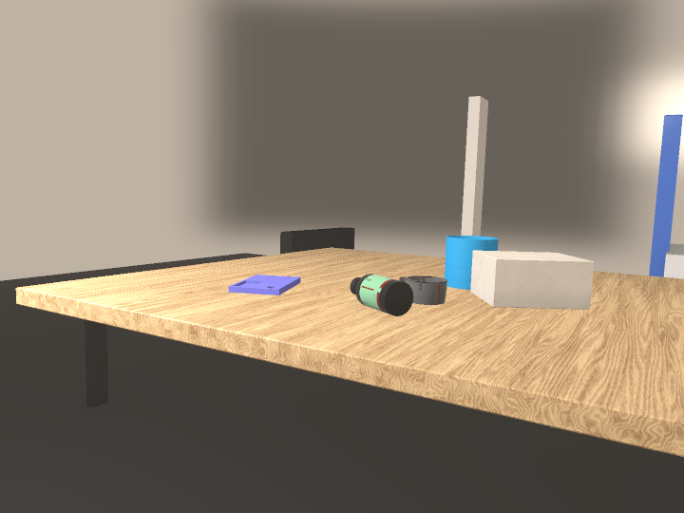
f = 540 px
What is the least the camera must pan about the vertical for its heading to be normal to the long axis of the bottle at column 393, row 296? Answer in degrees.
60

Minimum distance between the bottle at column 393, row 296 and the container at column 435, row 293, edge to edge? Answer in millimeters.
52

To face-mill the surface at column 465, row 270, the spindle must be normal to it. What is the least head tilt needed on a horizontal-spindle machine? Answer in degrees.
1

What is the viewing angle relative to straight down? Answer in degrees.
84

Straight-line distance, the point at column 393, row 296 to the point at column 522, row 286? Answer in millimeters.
239

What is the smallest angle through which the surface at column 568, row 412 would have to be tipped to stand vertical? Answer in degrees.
0

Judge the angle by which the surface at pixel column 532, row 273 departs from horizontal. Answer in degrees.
90

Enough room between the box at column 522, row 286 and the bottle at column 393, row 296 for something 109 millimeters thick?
yes

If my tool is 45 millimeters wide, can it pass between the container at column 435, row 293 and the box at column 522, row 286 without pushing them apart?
yes

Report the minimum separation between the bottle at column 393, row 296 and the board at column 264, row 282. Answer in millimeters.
127

